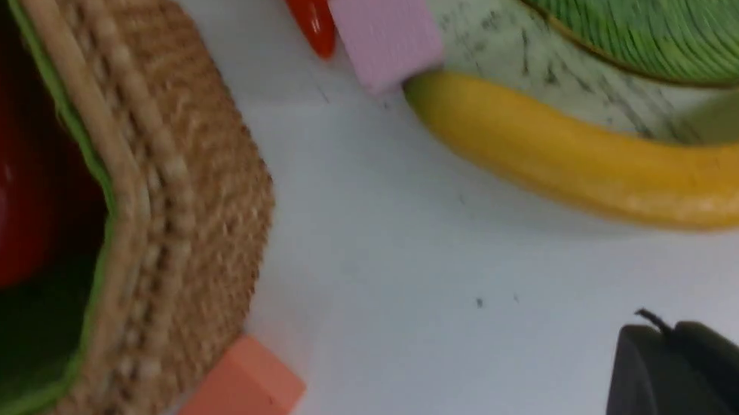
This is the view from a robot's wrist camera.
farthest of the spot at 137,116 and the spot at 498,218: The spot at 498,218
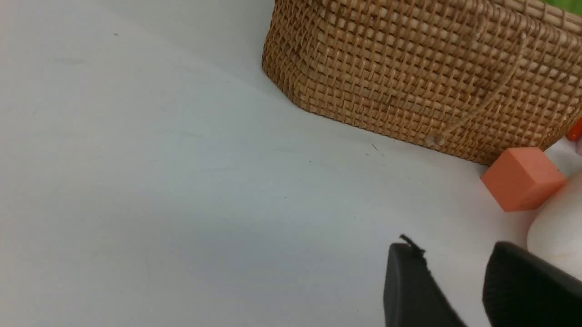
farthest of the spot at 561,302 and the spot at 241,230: The spot at 241,230
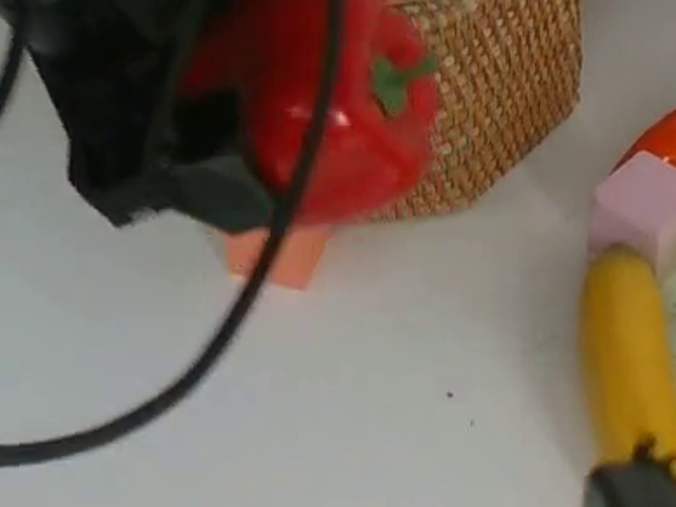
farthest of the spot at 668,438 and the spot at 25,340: The spot at 25,340
